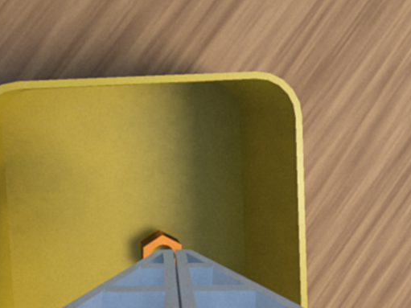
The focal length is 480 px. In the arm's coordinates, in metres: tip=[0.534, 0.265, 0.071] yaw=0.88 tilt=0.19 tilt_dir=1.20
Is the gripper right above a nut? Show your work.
Nut: at (157, 241)
Spot straight below the gripper: (146, 211)
Error right in the image ≈ 0.003 m
Error up in the image ≈ -0.010 m
Image right, in the arm's axes = (cos(yaw), sin(yaw)) = (cos(0.88), sin(0.88)) = (0.637, 0.771)
Image up, in the arm's axes = (-sin(yaw), cos(yaw)) = (-0.771, 0.637)
Move = error right * image right + error up * image up = 0.003 * (0.637, 0.771) + (-0.010) * (-0.771, 0.637) = (0.010, -0.004) m
Goal = tip + move = (0.534, 0.265) + (0.010, -0.004) = (0.544, 0.261) m
Distance to move = sqrt(0.010^2 + (-0.004)^2) = 0.011 m
Lined up (within 0.02 m)? 0.011 < 0.02, so yes
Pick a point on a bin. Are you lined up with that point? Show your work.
Bin: at (134, 181)
Spot straight below the gripper: (146, 211)
Error right in the image ≈ -0.005 m
Error up in the image ≈ 0.014 m
Image right, in the arm's axes = (cos(yaw), sin(yaw)) = (cos(0.88), sin(0.88)) = (0.637, 0.771)
Image up, in the arm's axes = (-sin(yaw), cos(yaw)) = (-0.771, 0.637)
Move = error right * image right + error up * image up = -0.005 * (0.637, 0.771) + 0.014 * (-0.771, 0.637) = (-0.014, 0.005) m
Goal = tip + move = (0.534, 0.265) + (-0.014, 0.005) = (0.520, 0.270) m
Distance to move = sqrt((-0.014)^2 + 0.005^2) = 0.015 m
Lined up (within 0.02 m)? 0.015 < 0.02, so yes
